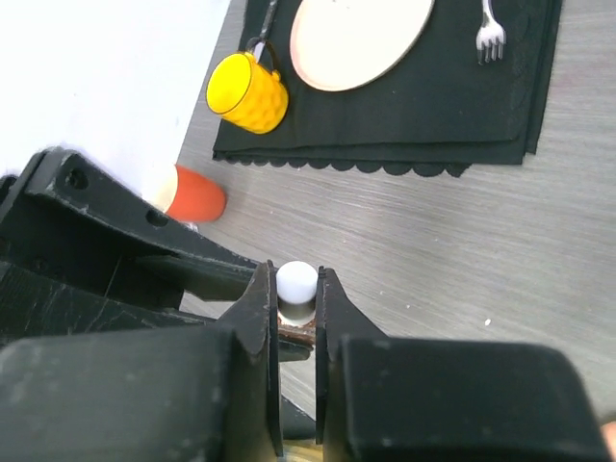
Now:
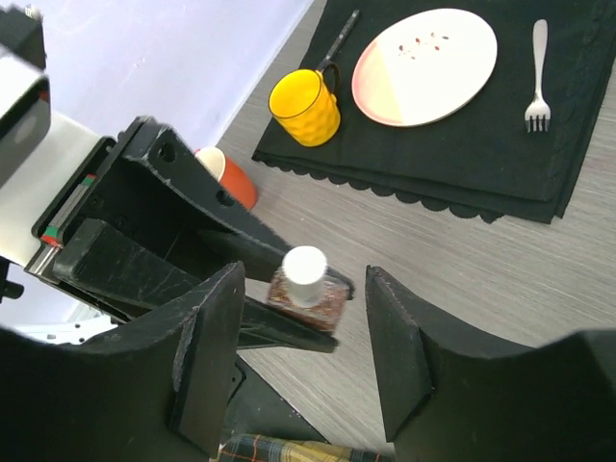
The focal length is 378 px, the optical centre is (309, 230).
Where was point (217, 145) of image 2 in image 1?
[180, 153]
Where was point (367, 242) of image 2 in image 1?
[337, 223]
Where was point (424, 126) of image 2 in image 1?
[372, 83]
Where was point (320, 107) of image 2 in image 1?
[257, 91]
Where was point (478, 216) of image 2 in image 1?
[445, 171]
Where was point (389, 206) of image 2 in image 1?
[352, 180]
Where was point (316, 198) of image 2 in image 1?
[280, 187]
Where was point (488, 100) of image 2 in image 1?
[434, 36]
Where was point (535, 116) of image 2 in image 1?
[488, 42]
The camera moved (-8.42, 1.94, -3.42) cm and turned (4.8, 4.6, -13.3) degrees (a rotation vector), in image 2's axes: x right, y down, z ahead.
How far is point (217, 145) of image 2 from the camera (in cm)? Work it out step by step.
In image 1: (180, 153)
Lens distortion: small
Corrected for the turn = (180, 153) rotated by (-4.8, -4.6, 13.3) degrees = (166, 152)
Disparity in x = 166 - 217 = -51 px
Pixels from centre = 166 - 309 = -143 px
Depth = (focal length * move right - pixels from centre * move ahead) / disparity = (378 * (-8.42) - (-143) * (-3.42)) / (-51) = (-3182.76 - 489.06) / (-51) = -3671.82 / (-51) = 72.0 cm
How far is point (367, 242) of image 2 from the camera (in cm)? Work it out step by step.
In image 1: (337, 223)
Lens distortion: small
Corrected for the turn = (337, 223) rotated by (-4.8, -4.6, 13.3) degrees = (304, 258)
Disparity in x = 304 - 367 = -63 px
Pixels from centre = 304 - 309 = -5 px
Depth = (focal length * move right - pixels from centre * move ahead) / disparity = (378 * (-8.42) - (-5) * (-3.42)) / (-63) = (-3182.76 - 17.1) / (-63) = -3199.86 / (-63) = 50.8 cm
